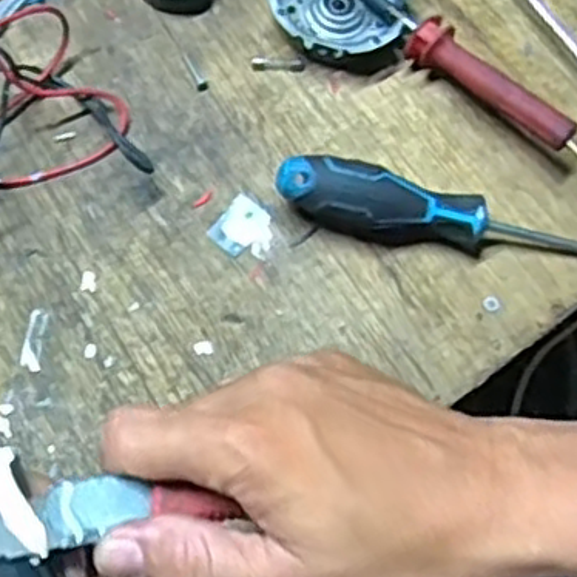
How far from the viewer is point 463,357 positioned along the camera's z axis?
499 millimetres

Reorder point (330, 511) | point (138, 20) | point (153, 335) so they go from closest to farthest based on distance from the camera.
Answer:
point (330, 511)
point (153, 335)
point (138, 20)

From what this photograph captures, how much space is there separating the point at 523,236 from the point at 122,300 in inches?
8.76

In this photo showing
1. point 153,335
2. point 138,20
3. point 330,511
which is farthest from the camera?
point 138,20

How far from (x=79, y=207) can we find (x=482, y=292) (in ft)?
0.749

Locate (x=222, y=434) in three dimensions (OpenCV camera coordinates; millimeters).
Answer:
(-22, 47, 306)

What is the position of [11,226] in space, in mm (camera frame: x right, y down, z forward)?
(-154, -35, 502)

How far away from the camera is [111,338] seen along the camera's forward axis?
1.598ft

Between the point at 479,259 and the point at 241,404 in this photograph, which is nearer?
the point at 241,404

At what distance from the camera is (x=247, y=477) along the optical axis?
0.992ft

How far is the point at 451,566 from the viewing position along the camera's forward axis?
30.3cm

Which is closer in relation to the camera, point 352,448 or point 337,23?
point 352,448

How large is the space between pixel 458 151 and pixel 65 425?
26.7cm

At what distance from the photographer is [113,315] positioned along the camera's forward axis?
1.610ft

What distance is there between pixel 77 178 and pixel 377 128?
17.7 cm

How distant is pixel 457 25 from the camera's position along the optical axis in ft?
1.852

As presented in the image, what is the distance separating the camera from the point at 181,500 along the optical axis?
0.321 meters

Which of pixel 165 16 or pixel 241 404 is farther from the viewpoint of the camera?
pixel 165 16

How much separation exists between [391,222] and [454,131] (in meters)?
0.088

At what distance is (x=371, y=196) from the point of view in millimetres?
482

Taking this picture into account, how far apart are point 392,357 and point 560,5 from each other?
258 millimetres

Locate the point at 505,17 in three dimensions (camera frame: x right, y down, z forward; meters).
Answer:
(0.136, -0.170, 0.564)

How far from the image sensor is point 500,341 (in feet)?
1.649
